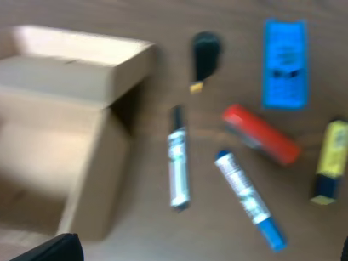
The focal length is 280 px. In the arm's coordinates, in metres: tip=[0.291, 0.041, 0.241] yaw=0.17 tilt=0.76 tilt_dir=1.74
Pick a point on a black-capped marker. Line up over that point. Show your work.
Black-capped marker: at (178, 166)
Going straight down, the gripper lands at: (210, 249)
Error right in the picture ≈ -0.041 m
Error up in the picture ≈ 0.099 m
Picture right, in the arm's axes = (cos(yaw), sin(yaw)) = (cos(0.17), sin(0.17)) = (0.986, 0.169)
Picture up, in the arm's axes = (-sin(yaw), cos(yaw)) = (-0.169, 0.986)
Move = error right × picture right + error up × picture up = -0.041 × (0.986, 0.169) + 0.099 × (-0.169, 0.986) = (-0.057, 0.091) m
Goal = tip + move = (0.291, 0.041) + (-0.057, 0.091) = (0.234, 0.132) m
Distance to move = √((-0.057)² + 0.091²) = 0.107 m
Already lined up (within 0.02 m)? 0.107 ≥ 0.02, so no
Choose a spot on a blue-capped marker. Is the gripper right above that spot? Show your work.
Blue-capped marker: at (247, 197)
Going straight down, the gripper lands at: (210, 249)
Error right in the picture ≈ 0.045 m
Error up in the picture ≈ 0.061 m
Picture right, in the arm's axes = (cos(yaw), sin(yaw)) = (cos(0.17), sin(0.17)) = (0.986, 0.169)
Picture up, in the arm's axes = (-sin(yaw), cos(yaw)) = (-0.169, 0.986)
Move = error right × picture right + error up × picture up = 0.045 × (0.986, 0.169) + 0.061 × (-0.169, 0.986) = (0.034, 0.068) m
Goal = tip + move = (0.291, 0.041) + (0.034, 0.068) = (0.325, 0.109) m
Distance to move = √(0.034² + 0.068²) = 0.076 m
Lined up (within 0.02 m)? 0.076 ≥ 0.02, so no
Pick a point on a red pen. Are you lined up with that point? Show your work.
Red pen: at (260, 134)
Going straight down, the gripper lands at: (210, 249)
Error right in the picture ≈ 0.061 m
Error up in the picture ≈ 0.135 m
Picture right, in the arm's axes = (cos(yaw), sin(yaw)) = (cos(0.17), sin(0.17)) = (0.986, 0.169)
Picture up, in the arm's axes = (-sin(yaw), cos(yaw)) = (-0.169, 0.986)
Move = error right × picture right + error up × picture up = 0.061 × (0.986, 0.169) + 0.135 × (-0.169, 0.986) = (0.037, 0.143) m
Goal = tip + move = (0.291, 0.041) + (0.037, 0.143) = (0.328, 0.184) m
Distance to move = √(0.037² + 0.143²) = 0.148 m
Lined up (within 0.02 m)? 0.148 ≥ 0.02, so no
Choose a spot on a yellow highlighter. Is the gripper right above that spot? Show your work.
Yellow highlighter: at (330, 162)
Going straight down, the gripper lands at: (210, 249)
Error right in the picture ≈ 0.151 m
Error up in the picture ≈ 0.106 m
Picture right, in the arm's axes = (cos(yaw), sin(yaw)) = (cos(0.17), sin(0.17)) = (0.986, 0.169)
Picture up, in the arm's axes = (-sin(yaw), cos(yaw)) = (-0.169, 0.986)
Move = error right × picture right + error up × picture up = 0.151 × (0.986, 0.169) + 0.106 × (-0.169, 0.986) = (0.131, 0.130) m
Goal = tip + move = (0.291, 0.041) + (0.131, 0.130) = (0.422, 0.171) m
Distance to move = √(0.131² + 0.130²) = 0.185 m
Lined up (within 0.02 m)? 0.185 ≥ 0.02, so no
